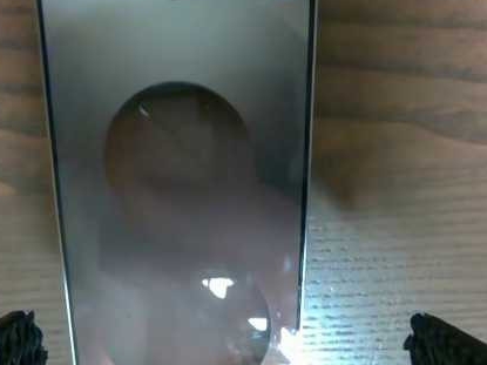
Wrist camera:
Seen from the wrist camera, the phone at column 178, row 65 is offset from the fingertips by 0.6 inches to the left.
The remaining forward travel before the fingers are even with the phone at column 178, row 65 is 2.0 inches.
